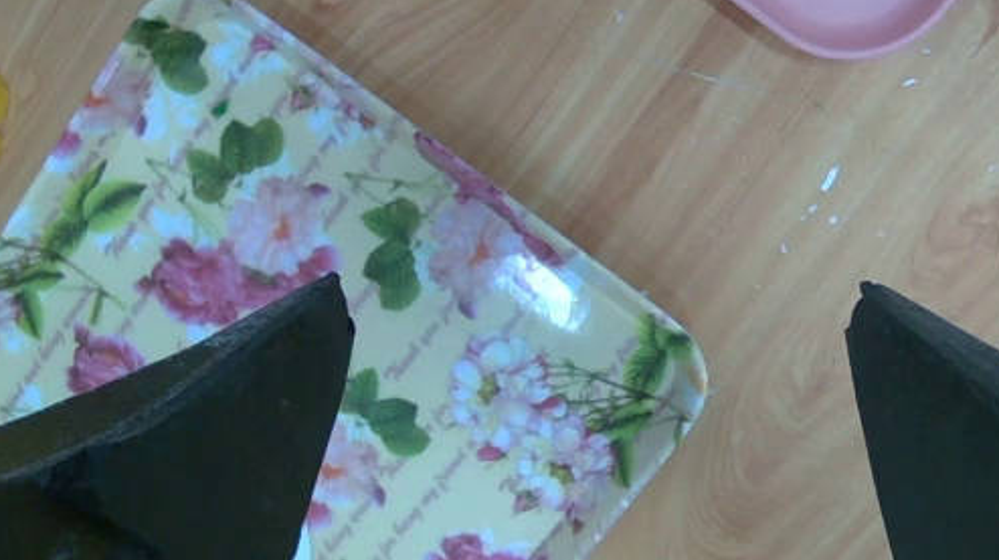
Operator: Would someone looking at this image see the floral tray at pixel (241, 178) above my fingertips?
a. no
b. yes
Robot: b
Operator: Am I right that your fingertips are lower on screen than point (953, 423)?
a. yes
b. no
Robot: b
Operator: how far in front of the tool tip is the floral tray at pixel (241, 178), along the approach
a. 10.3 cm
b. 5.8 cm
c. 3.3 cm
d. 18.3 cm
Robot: a
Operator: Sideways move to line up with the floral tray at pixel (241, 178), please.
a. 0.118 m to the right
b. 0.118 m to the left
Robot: b
